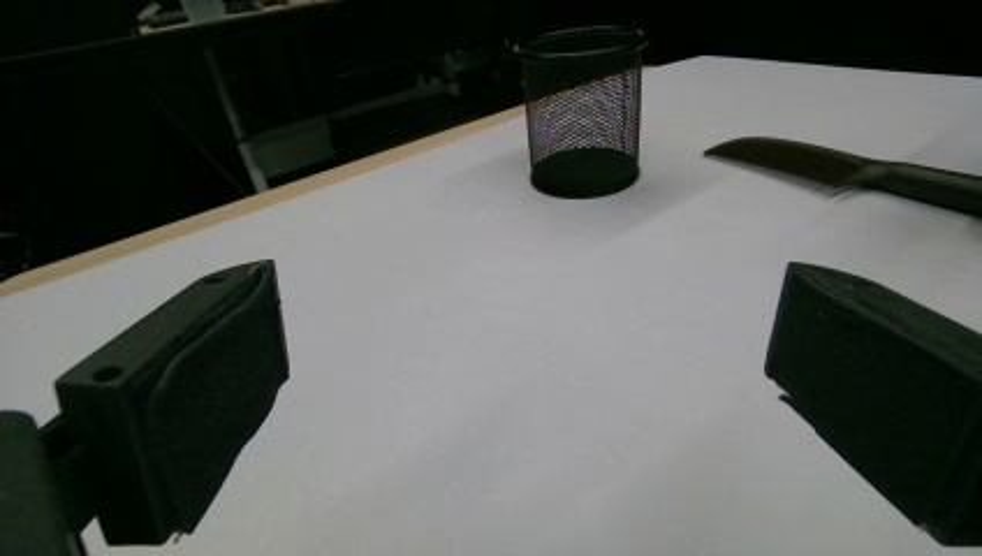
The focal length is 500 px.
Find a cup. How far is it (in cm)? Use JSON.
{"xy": [582, 63], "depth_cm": 31.7}
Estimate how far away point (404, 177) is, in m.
0.443
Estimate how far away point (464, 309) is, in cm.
27.2
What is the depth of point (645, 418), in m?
0.198
